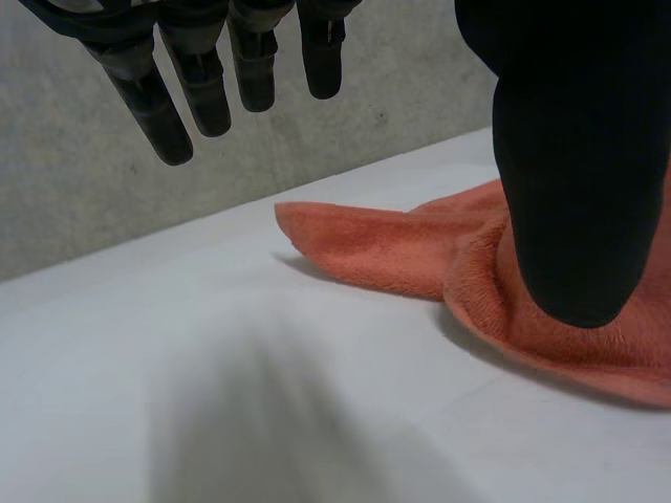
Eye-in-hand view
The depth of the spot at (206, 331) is 31.3 cm.
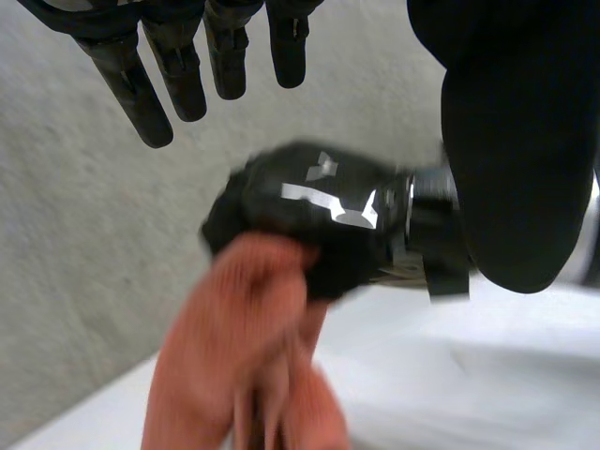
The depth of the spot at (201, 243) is 76.9 cm.
